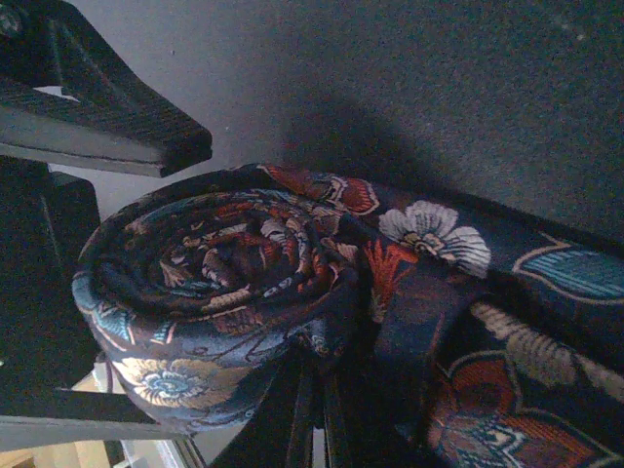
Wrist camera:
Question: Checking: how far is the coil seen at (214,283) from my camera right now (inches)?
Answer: 3 inches.

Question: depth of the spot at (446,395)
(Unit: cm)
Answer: 7 centimeters.

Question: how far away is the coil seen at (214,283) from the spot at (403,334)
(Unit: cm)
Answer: 4 centimeters.

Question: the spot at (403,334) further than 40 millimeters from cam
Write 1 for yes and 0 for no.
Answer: 1

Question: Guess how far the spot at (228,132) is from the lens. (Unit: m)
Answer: 0.13 meters.

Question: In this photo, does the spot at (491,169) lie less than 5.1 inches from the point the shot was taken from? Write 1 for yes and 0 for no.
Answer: 1

